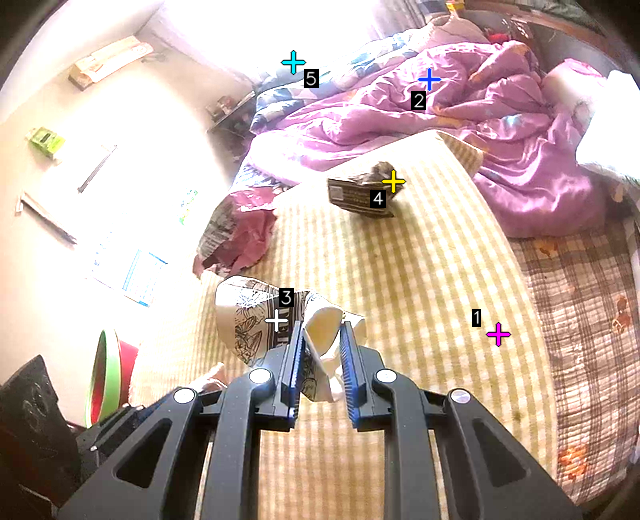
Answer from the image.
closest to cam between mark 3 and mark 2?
mark 3
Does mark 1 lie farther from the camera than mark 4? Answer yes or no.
no
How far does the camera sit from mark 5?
~182.2 cm
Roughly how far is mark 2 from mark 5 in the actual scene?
~194.5 cm
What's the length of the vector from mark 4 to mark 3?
~14.2 cm
